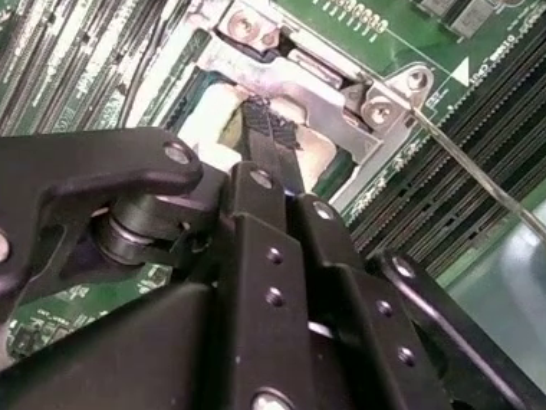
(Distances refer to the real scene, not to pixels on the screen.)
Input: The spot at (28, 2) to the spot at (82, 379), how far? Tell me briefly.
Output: 11.6 cm or so.
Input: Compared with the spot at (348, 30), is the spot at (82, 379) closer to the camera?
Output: Yes
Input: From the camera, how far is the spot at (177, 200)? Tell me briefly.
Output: It's roughly 10.9 cm from the lens.
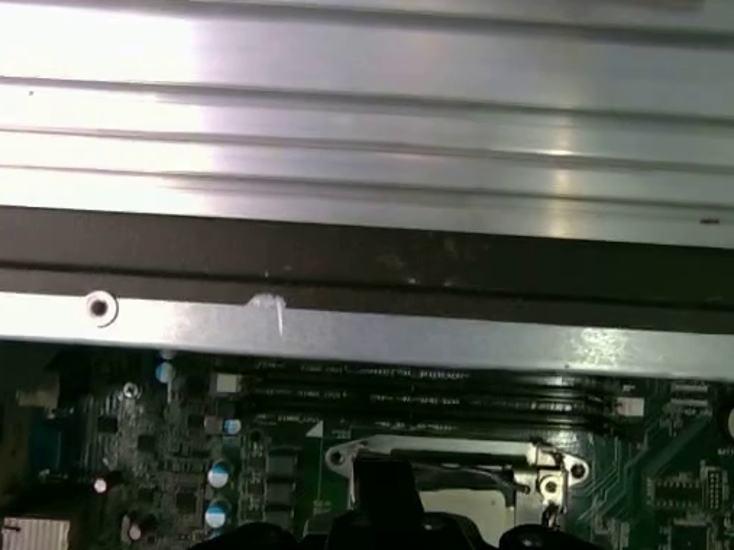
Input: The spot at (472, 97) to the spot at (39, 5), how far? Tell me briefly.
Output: 20.0 cm or so.
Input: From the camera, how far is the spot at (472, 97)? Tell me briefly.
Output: It's roughly 25.9 cm from the lens.
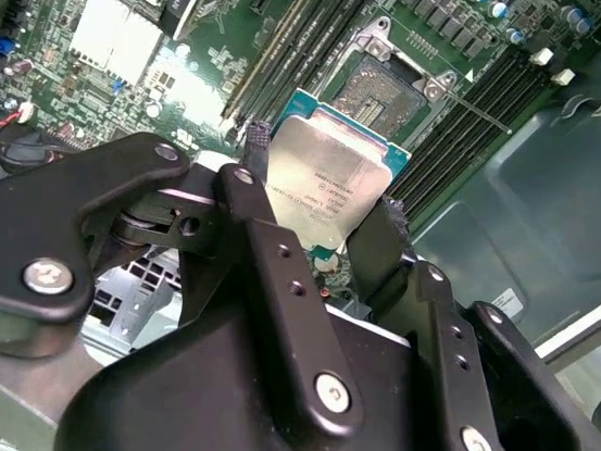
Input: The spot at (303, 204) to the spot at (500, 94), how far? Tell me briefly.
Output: 19.7 cm or so.
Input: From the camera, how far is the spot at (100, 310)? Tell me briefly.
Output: It's roughly 29.9 cm from the lens.
